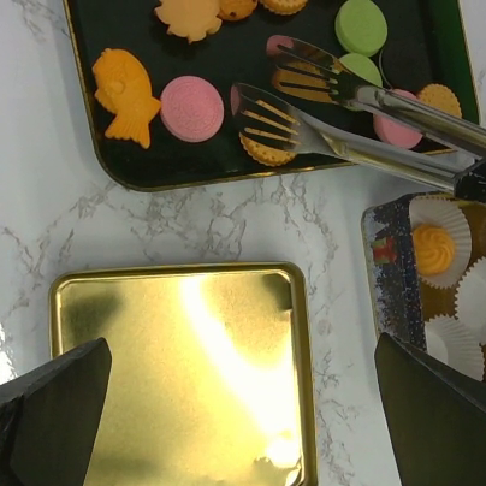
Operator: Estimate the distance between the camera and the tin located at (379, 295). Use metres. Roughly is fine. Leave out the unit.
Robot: 0.37
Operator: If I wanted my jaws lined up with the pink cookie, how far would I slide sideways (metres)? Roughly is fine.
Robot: 0.03 to the left
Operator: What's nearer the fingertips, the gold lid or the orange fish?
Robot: gold lid
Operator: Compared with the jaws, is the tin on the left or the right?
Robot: right
